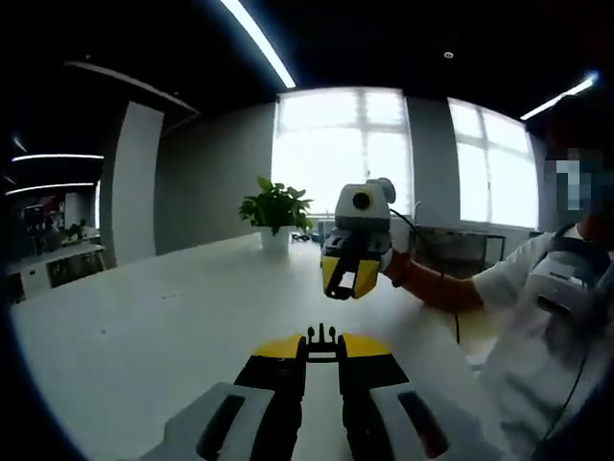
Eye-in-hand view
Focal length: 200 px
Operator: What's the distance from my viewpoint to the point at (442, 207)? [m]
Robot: 2.02 metres
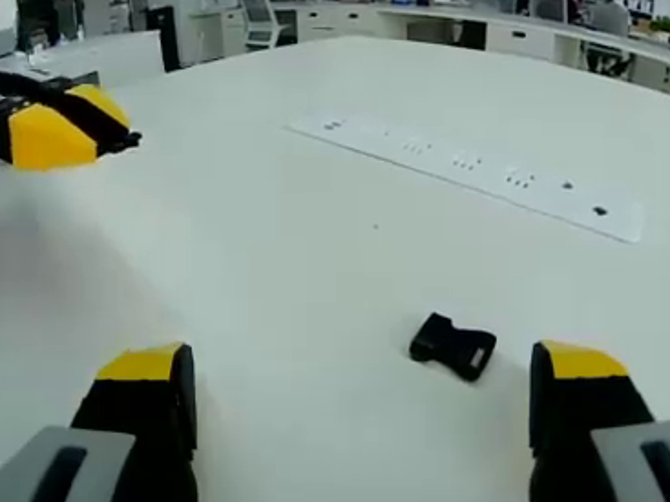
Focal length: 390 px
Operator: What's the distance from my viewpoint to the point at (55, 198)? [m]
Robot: 0.25 metres
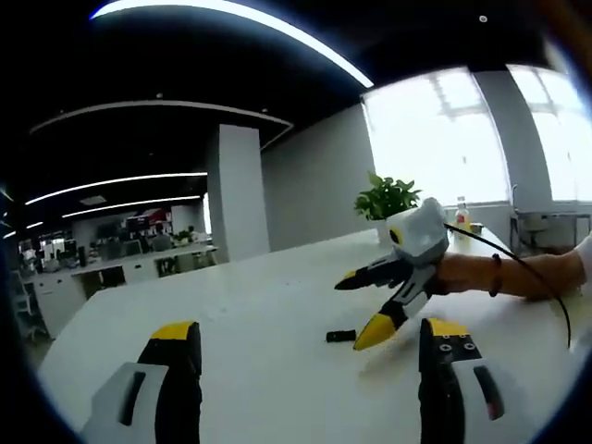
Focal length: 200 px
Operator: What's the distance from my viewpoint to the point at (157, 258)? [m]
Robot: 1.73 metres
